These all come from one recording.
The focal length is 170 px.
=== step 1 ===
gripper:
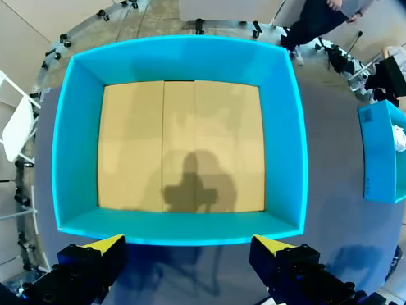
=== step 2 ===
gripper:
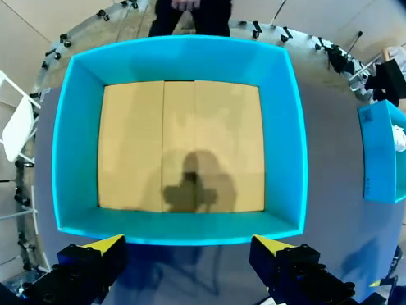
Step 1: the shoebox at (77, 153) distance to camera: 0.25 metres
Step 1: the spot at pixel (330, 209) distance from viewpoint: 0.36 metres
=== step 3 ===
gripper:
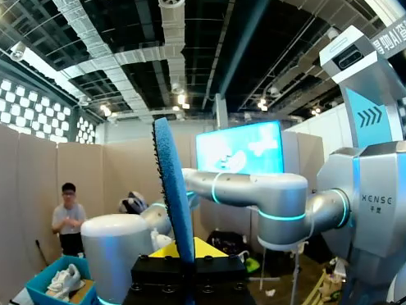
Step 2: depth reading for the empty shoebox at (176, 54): 0.26 metres
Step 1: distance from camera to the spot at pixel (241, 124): 0.35 metres
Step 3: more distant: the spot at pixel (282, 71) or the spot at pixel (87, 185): the spot at pixel (282, 71)
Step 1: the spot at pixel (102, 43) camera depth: 1.23 metres
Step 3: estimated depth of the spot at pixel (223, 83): 5.71 metres
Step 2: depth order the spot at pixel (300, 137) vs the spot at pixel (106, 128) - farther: the spot at pixel (106, 128)
